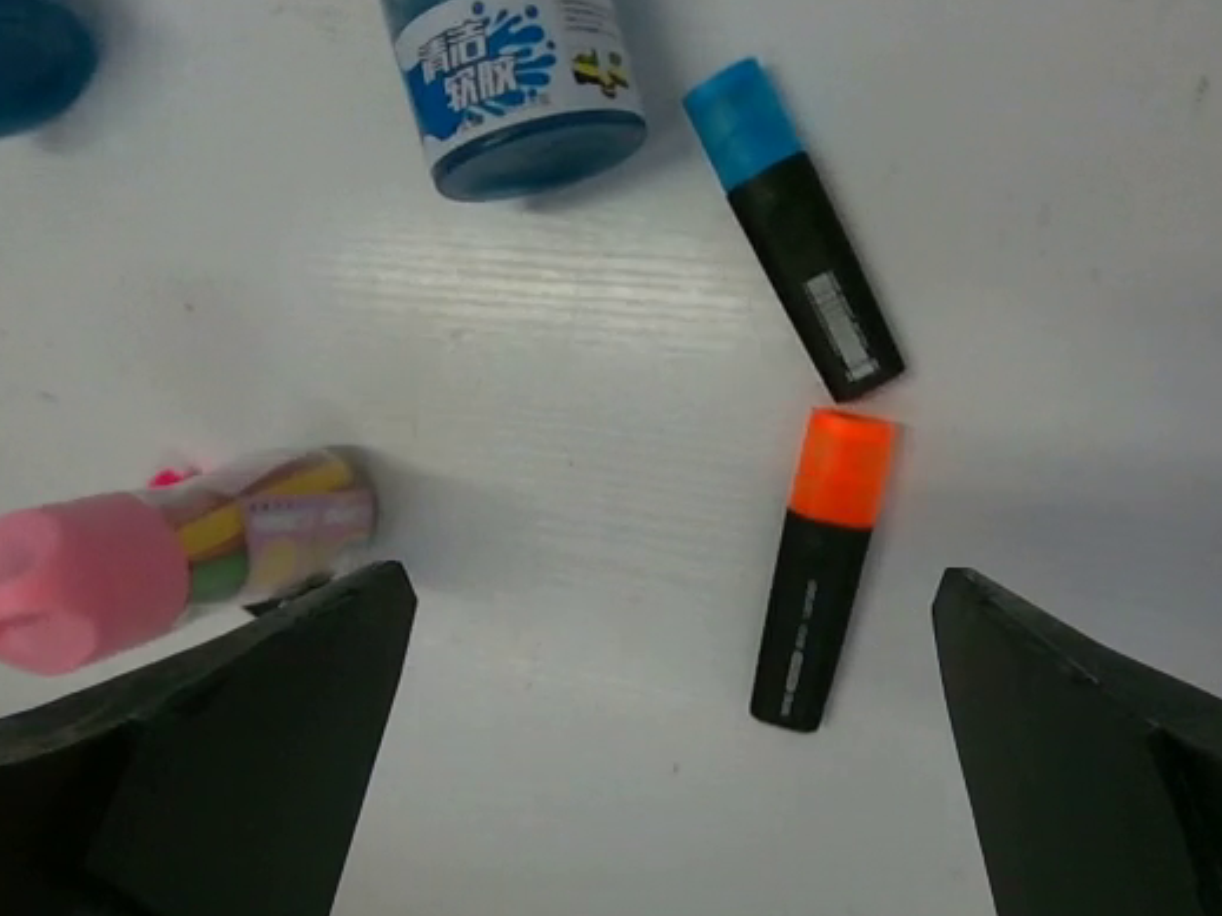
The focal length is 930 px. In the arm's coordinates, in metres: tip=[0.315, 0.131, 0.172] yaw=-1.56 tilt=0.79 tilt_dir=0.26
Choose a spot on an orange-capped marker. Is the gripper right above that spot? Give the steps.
Orange-capped marker: at (848, 450)
Spot straight below the gripper: (799, 480)
Error right in the picture ≈ 0.015 m
Error up in the picture ≈ 0.010 m
Picture right, in the arm's axes = (cos(yaw), sin(yaw)) = (cos(-1.56), sin(-1.56)) = (0.011, -1.000)
Picture up, in the arm's axes = (-sin(yaw), cos(yaw)) = (1.000, 0.011)
Move = error right * picture right + error up * picture up = 0.015 * (0.011, -1.000) + 0.010 * (1.000, 0.011) = (0.010, -0.015) m
New position = tip + move = (0.315, 0.131) + (0.010, -0.015) = (0.325, 0.116) m
Length of the move = sqrt(0.010^2 + (-0.015)^2) = 0.018 m
Lined up (within 0.02 m)? 0.018 < 0.02, so yes
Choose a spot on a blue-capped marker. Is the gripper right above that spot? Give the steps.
Blue-capped marker: at (785, 210)
Spot straight below the gripper: (799, 480)
Error right in the picture ≈ -0.004 m
Error up in the picture ≈ 0.081 m
Picture right, in the arm's axes = (cos(yaw), sin(yaw)) = (cos(-1.56), sin(-1.56)) = (0.011, -1.000)
Picture up, in the arm's axes = (-sin(yaw), cos(yaw)) = (1.000, 0.011)
Move = error right * picture right + error up * picture up = -0.004 * (0.011, -1.000) + 0.081 * (1.000, 0.011) = (0.081, 0.005) m
New position = tip + move = (0.315, 0.131) + (0.081, 0.005) = (0.396, 0.136) m
Length of the move = sqrt(0.081^2 + 0.005^2) = 0.081 m
Lined up (within 0.02 m)? 0.081 >= 0.02, so no
